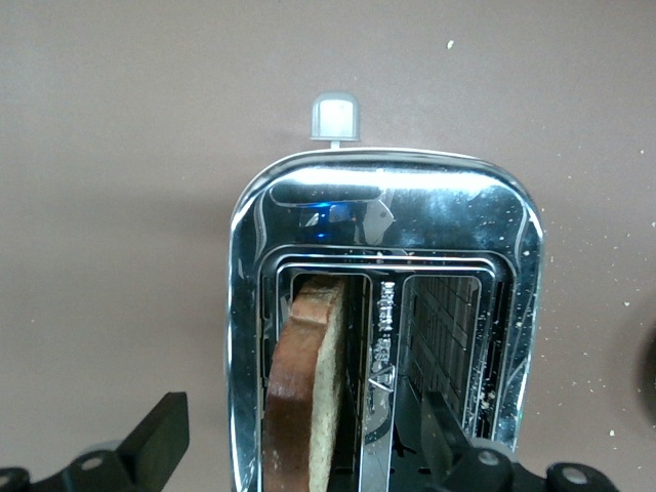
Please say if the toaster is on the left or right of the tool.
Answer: Right.
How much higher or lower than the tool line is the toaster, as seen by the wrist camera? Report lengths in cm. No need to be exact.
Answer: 7 cm up.
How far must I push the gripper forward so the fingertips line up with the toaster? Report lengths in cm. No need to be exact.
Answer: Roughly 2 cm.
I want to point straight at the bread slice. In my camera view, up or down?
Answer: Up.
